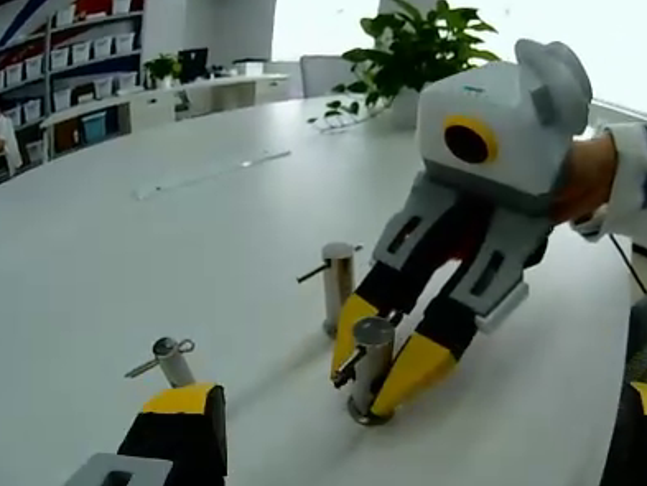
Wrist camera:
How far into the scene is the surface at <619, 345>, counting from the camera? (Unit: millimetres) No need to be exact. 190
Of the surface at <353, 226> and the surface at <331, 299>, which has the smaller depth? surface at <331, 299>
Estimate the distance from the camera to the surface at <144, 387>. (Unit: millimetres) No need to be exact. 195
Does the camera see the surface at <321, 198> from a shorter distance than the surface at <249, 434>? Nope
